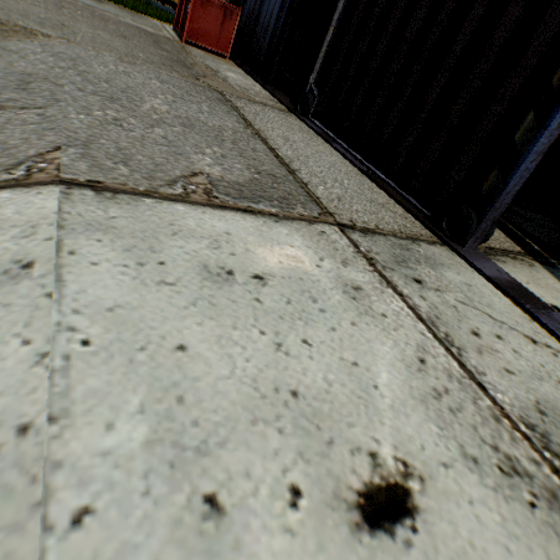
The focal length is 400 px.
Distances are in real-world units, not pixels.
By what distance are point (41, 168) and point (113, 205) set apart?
0.60m

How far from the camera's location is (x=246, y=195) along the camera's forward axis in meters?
3.46

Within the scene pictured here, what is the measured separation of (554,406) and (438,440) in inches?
45.7

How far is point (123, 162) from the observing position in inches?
123

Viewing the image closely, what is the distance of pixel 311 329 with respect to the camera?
7.41 ft

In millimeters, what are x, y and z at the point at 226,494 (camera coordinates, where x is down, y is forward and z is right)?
(715, 1377, -175)

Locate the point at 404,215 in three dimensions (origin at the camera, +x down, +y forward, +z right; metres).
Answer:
(-0.79, 4.70, 1.51)

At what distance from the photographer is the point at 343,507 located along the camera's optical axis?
4.87 feet

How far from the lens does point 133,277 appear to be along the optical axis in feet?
6.83

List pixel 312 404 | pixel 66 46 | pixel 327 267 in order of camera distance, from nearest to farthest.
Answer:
pixel 312 404 < pixel 327 267 < pixel 66 46

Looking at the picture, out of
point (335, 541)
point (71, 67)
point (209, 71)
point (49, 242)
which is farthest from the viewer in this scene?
point (209, 71)

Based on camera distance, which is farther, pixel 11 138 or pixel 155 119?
pixel 155 119

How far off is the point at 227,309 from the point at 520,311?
115 inches

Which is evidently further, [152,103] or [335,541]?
[152,103]

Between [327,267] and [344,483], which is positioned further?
[327,267]

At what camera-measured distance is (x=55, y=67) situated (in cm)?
448

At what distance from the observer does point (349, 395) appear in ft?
6.40

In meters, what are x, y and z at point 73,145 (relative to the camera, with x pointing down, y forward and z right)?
(-1.02, 3.04, -1.56)

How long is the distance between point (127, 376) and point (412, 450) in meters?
1.28

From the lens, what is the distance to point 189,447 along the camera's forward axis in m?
1.46

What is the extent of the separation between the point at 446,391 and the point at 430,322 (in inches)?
26.8

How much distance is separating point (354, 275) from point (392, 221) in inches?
65.3

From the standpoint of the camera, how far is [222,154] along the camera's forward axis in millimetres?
4098
